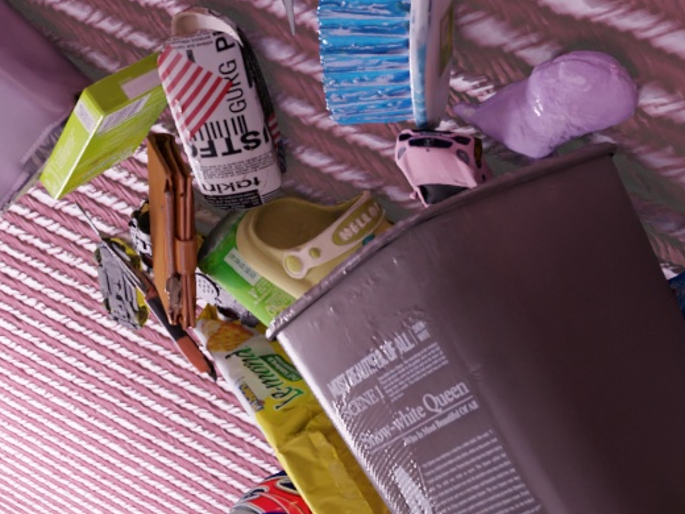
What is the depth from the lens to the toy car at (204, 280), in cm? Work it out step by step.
Edges: (141, 205), (262, 328)
Actual size parallel to the image plane ≈ 15.2 cm
Apparent size = √((262 - 141)² + (328 - 205)²) = 173 px
Focal length ≈ 1210 px
Depth = focal length · actual size / apparent size = 1210 · 15.2 / 173 = 106.3 cm
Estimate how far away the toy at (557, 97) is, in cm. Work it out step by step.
Edges: (485, 134), (628, 71)
Actual size parallel to the image plane ≈ 9.2 cm
Apparent size = √((628 - 485)² + (134 - 71)²) = 156 px
Depth = focal length · actual size / apparent size = 1210 · 9.2 / 156 = 71.4 cm
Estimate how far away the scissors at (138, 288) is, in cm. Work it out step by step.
Edges: (83, 212), (213, 379)
Actual size parallel to the image plane ≈ 18.4 cm
Apparent size = √((213 - 83)² + (379 - 212)²) = 212 px
Depth = focal length · actual size / apparent size = 1210 · 18.4 / 212 = 105.0 cm
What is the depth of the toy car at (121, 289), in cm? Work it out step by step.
Edges: (106, 238), (135, 330)
Actual size parallel to the image plane ≈ 9.4 cm
Apparent size = √((135 - 106)² + (330 - 238)²) = 96 px
Depth = focal length · actual size / apparent size = 1210 · 9.4 / 96 = 118.5 cm
